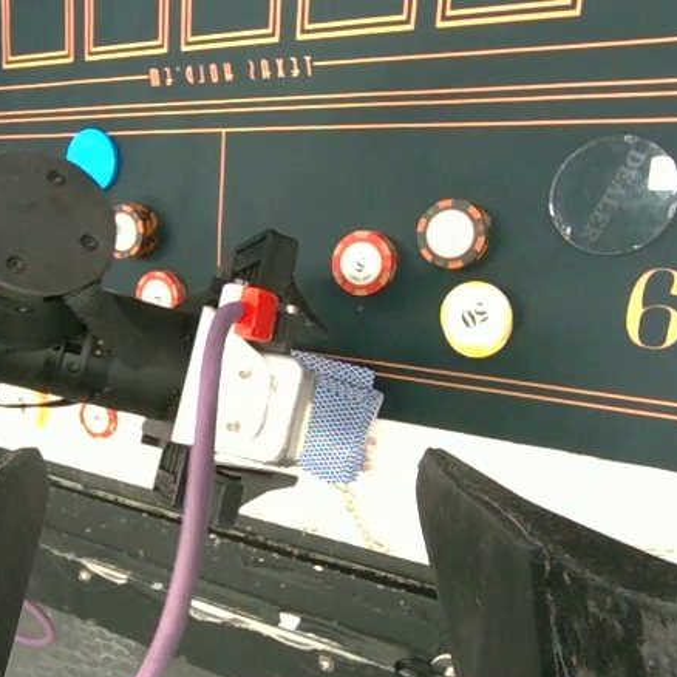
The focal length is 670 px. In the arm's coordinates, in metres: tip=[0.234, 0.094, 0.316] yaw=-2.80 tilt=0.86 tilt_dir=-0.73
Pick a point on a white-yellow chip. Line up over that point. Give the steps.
White-yellow chip: pixel (473, 309)
Spot straight below the gripper: (484, 344)
Offset right in the picture ≈ -0.007 m
Offset up in the picture ≈ 0.020 m
Picture right, in the arm's axes = (cos(yaw), sin(yaw)) = (cos(-2.80), sin(-2.80)) = (-0.942, -0.335)
Picture up, in the arm's axes = (-sin(yaw), cos(yaw)) = (0.335, -0.942)
Move = offset right · picture right + offset up · picture up = -0.007 · (-0.942, -0.335) + 0.020 · (0.335, -0.942) = (0.013, -0.016) m
Target = tip + move = (0.234, 0.094) + (0.013, -0.016) = (0.247, 0.078) m
Distance to move = √(0.013² + (-0.016)²) = 0.021 m
Already lined up (within 0.02 m)? 0.021 ≥ 0.02, so no
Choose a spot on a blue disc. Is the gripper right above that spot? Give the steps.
Blue disc: pixel (91, 150)
Spot straight below the gripper: (484, 344)
Offset right in the picture ≈ -0.303 m
Offset up in the picture ≈ 0.141 m
Picture right, in the arm's axes = (cos(yaw), sin(yaw)) = (cos(-2.80), sin(-2.80)) = (-0.942, -0.335)
Picture up, in the arm's axes = (-sin(yaw), cos(yaw)) = (0.335, -0.942)
Move = offset right · picture right + offset up · picture up = -0.303 · (-0.942, -0.335) + 0.141 · (0.335, -0.942) = (0.333, -0.031) m
Target = tip + move = (0.234, 0.094) + (0.333, -0.031) = (0.567, 0.063) m
Distance to move = √(0.333² + (-0.031)²) = 0.334 m
Lined up (within 0.02 m)? 0.334 ≥ 0.02, so no
